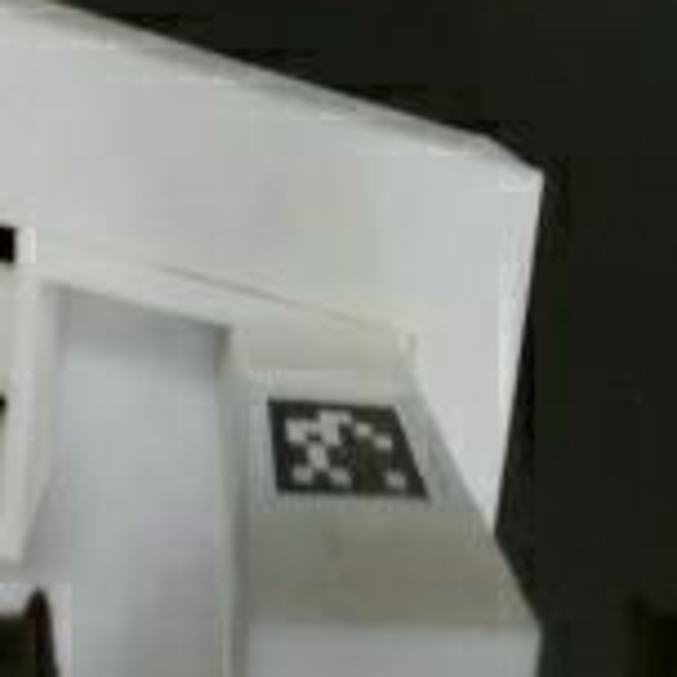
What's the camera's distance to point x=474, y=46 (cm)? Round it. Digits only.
15

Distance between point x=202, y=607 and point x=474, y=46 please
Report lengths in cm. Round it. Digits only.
9

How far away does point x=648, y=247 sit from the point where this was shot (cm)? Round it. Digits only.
17

